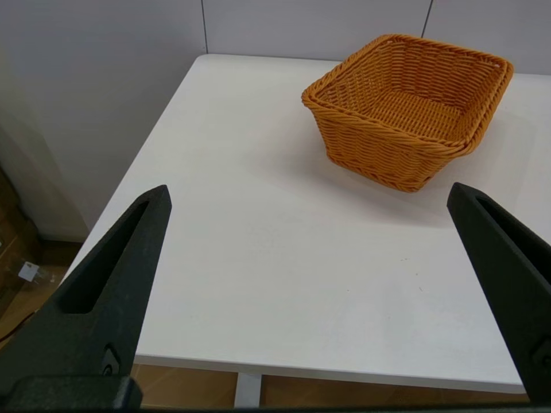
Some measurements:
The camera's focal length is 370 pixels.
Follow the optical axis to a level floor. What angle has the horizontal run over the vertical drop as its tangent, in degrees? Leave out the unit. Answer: 46
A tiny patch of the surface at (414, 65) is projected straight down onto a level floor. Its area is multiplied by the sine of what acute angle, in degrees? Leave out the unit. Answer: 11
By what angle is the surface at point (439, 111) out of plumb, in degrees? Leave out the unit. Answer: 87
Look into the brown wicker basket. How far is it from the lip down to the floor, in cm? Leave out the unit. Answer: 7.8
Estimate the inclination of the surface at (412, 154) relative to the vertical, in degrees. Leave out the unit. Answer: 27
